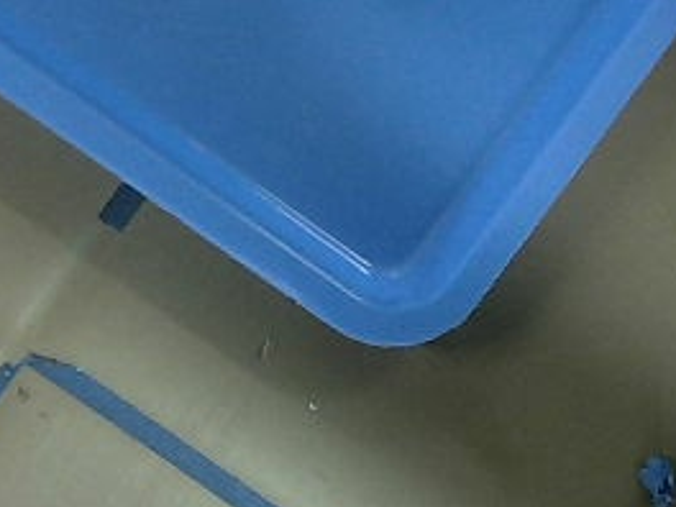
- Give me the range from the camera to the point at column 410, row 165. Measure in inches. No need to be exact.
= 18
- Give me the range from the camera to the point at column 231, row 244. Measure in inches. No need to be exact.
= 16
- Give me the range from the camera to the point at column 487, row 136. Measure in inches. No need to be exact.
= 18
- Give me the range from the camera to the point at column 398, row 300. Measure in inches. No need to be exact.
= 17
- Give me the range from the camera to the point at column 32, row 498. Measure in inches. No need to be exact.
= 18
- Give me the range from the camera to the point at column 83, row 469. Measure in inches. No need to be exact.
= 18
